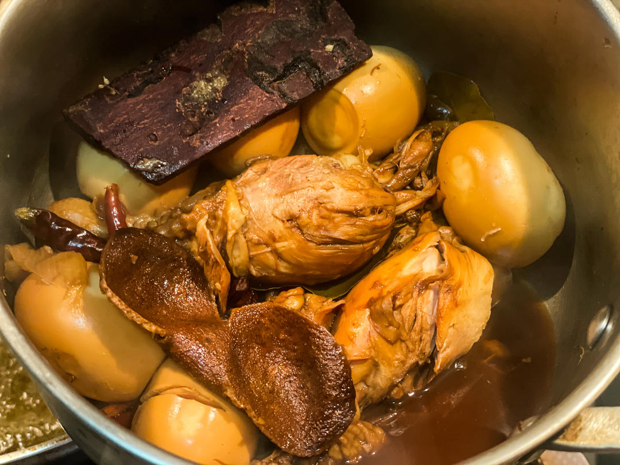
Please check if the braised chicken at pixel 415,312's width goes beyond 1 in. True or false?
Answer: true
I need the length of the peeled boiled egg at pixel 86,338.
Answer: 2.0 in
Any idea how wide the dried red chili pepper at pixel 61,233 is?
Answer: 0.4 in
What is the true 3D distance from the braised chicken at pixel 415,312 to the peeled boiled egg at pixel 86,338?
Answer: 4.2 in
